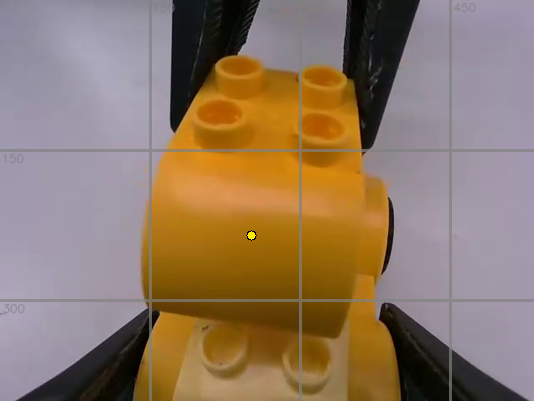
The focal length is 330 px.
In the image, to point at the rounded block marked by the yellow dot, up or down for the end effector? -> up
